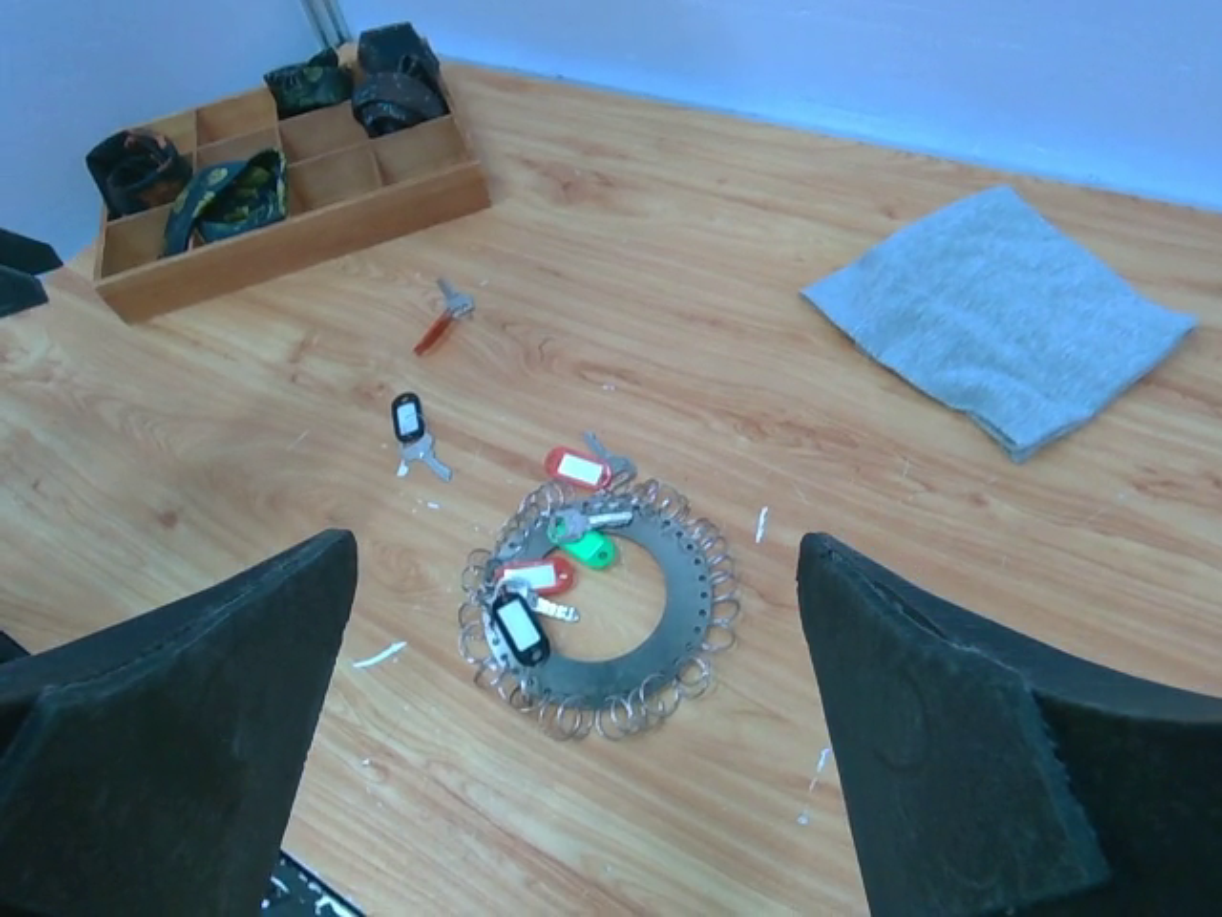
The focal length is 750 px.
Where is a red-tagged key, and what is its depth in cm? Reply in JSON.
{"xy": [569, 467], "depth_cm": 51.1}
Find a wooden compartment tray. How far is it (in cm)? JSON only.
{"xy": [333, 170], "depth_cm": 70.8}
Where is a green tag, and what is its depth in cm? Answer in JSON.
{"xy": [592, 549], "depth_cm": 47.0}
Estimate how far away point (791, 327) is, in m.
0.56
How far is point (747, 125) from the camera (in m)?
0.72
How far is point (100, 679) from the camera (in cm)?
7.6
